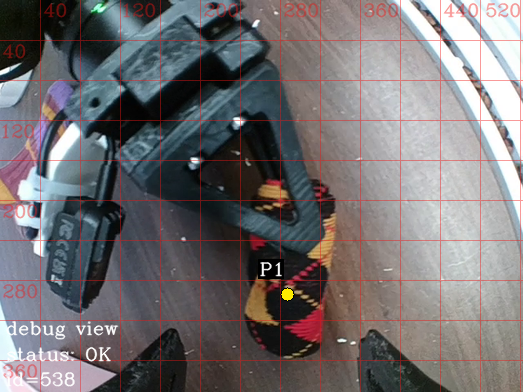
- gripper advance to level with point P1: 3 cm
